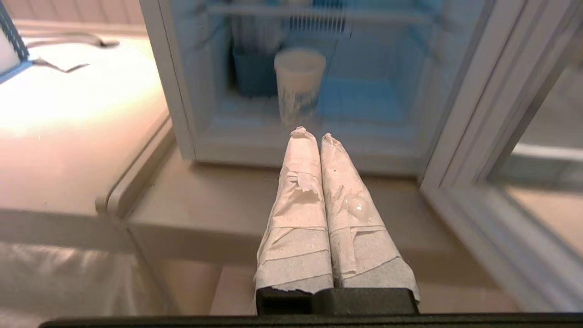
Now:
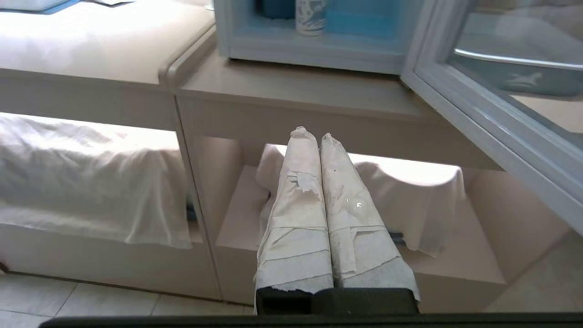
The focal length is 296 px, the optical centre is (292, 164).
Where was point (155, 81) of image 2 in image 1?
[93, 213]
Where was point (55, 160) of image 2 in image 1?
[6, 252]
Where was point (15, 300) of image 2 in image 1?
out of view
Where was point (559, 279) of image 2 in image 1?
out of view
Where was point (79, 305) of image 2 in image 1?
out of view
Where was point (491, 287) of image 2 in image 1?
out of view
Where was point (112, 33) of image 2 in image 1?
[56, 117]
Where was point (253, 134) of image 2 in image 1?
[229, 261]
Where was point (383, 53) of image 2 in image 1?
[394, 153]
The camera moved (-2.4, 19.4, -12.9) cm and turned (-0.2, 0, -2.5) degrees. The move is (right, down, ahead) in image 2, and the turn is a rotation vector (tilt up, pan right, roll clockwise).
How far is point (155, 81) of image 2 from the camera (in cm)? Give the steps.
Match in image 1: (93, 213)
Lens distortion: small
Corrected for the turn = (93, 213) rotated by (0.2, 0, 2.5) degrees = (91, 203)
Shift in y = 203 - 81 = 122 px
Pixels from centre = 203 - 164 = 39 px
Depth = (focal length * move down - pixels from centre * move ahead) / shift = (296 * 19.4 - 39 * (-12.9)) / 122 = (5742.4 - (-503.1)) / 122 = 6245.5 / 122 = 51.2 cm
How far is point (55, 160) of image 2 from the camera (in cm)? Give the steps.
Match in image 1: (6, 252)
Lens distortion: small
Corrected for the turn = (6, 252) rotated by (0.2, 0, 2.5) degrees = (3, 238)
Shift in y = 238 - 160 = 78 px
Pixels from centre = 238 - 164 = 74 px
Depth = (focal length * move down - pixels from centre * move ahead) / shift = (296 * 19.4 - 74 * (-12.9)) / 78 = (5742.4 - (-954.6)) / 78 = 6697 / 78 = 85.9 cm
